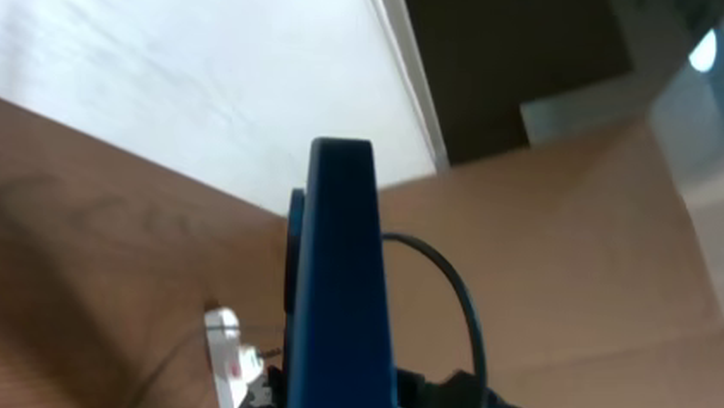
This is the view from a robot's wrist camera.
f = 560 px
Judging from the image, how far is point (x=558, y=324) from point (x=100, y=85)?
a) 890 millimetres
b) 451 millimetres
a)
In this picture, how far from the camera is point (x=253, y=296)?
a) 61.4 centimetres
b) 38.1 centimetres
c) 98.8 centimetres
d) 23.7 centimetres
c)
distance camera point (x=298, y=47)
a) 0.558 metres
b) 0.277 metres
a)
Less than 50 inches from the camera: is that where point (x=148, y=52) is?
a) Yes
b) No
a)
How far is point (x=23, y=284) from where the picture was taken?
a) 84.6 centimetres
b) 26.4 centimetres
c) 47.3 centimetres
c)
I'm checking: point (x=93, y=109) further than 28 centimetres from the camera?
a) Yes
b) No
a)
